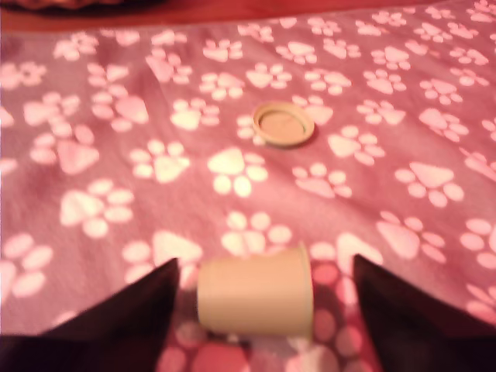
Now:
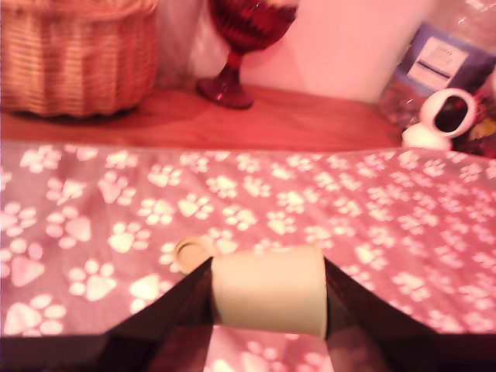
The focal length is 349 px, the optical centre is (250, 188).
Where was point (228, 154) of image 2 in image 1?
[295, 20]
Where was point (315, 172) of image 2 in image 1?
[412, 25]
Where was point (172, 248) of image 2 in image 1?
[250, 120]
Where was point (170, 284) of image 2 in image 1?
[257, 157]
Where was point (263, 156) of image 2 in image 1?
[340, 17]
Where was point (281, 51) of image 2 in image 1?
out of view
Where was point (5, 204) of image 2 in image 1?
[42, 94]
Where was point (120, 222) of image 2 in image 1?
[180, 99]
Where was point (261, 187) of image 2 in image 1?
[348, 48]
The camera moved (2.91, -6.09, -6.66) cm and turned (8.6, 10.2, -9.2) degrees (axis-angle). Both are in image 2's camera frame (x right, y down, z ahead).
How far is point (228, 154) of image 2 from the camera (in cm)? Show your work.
Match in image 1: (295, 20)
Lens distortion: small
With the camera's turn undone = (295, 20) rotated by (-8.6, -10.2, 9.2) degrees = (252, 86)
Shift in y = 86 - 154 = -68 px
Pixels from centre = 86 - 188 = -102 px
Depth = (focal length * move down - pixels from centre * move ahead) / shift = (349 * (-6.09) - (-102) * (-6.66)) / (-68) = (-2125.41 - 679.32) / (-68) = -2804.73 / (-68) = 41.2 cm
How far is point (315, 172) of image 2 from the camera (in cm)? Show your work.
Match in image 1: (412, 25)
Lens distortion: small
With the camera's turn undone = (412, 25) rotated by (-8.6, -10.2, 9.2) degrees = (353, 113)
Shift in y = 113 - 172 = -59 px
Pixels from centre = 113 - 188 = -75 px
Depth = (focal length * move down - pixels from centre * move ahead) / shift = (349 * (-6.09) - (-75) * (-6.66)) / (-59) = (-2125.41 - 499.5) / (-59) = -2624.91 / (-59) = 44.5 cm
